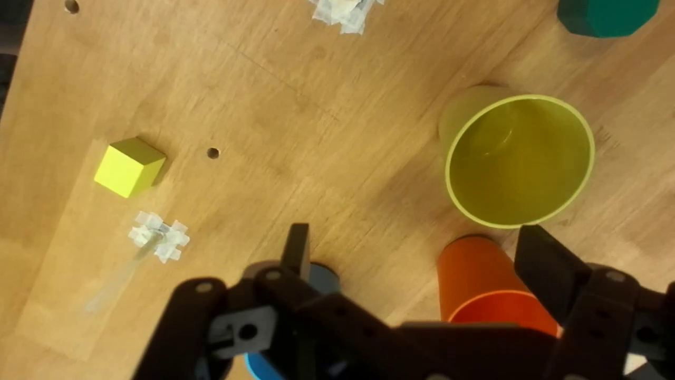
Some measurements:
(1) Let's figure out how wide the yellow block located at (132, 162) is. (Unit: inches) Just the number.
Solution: 1.6
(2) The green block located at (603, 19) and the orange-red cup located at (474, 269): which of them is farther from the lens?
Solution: orange-red cup
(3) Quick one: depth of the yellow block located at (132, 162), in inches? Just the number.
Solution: 11.1
